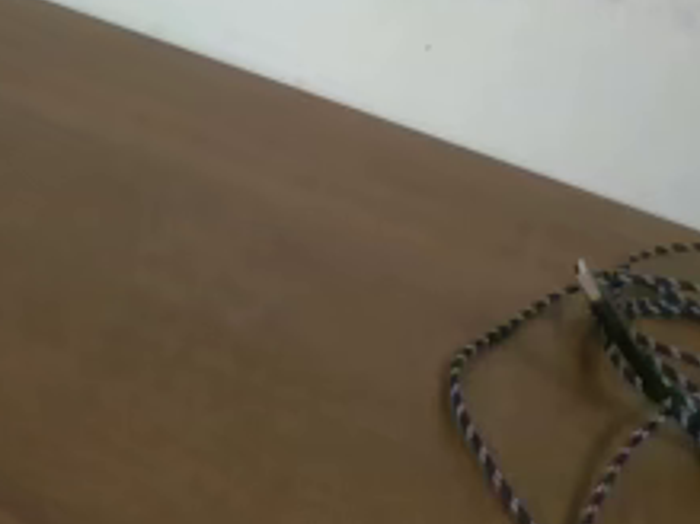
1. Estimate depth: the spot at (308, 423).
Close to 38.9 cm.
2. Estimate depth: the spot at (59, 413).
Close to 35.7 cm.
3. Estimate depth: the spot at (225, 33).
Close to 64.2 cm.
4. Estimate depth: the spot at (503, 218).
Close to 57.0 cm.
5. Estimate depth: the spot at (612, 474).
Close to 40.9 cm.
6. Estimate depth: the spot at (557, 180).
Close to 63.1 cm.
